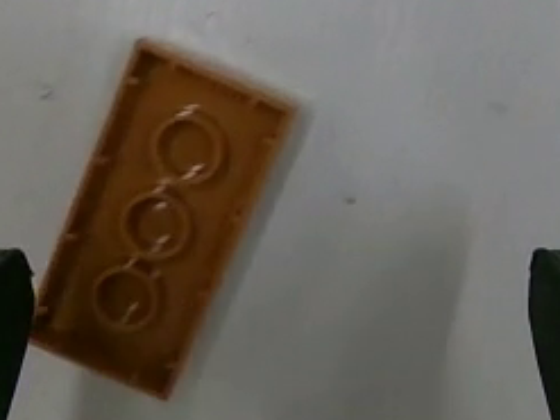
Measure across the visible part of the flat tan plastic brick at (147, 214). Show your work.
Actual span ≈ 3.2 cm
Opposite edges: (79, 186), (236, 252)
Apparent span = sqrt((236 - 79)^2 + (252 - 186)^2) = 170 px
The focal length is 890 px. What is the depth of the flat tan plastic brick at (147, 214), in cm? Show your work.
Depth = focal length * actual span / apparent span = 890 * 3.2 / 170 = 16.8 cm
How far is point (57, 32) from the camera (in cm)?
17.3
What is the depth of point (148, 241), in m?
0.17
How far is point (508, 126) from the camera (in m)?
0.17
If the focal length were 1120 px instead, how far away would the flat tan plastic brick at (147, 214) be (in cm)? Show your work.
Depth = focal length * actual span / apparent span = 1120 * 3.2 / 170 = 21.1 cm
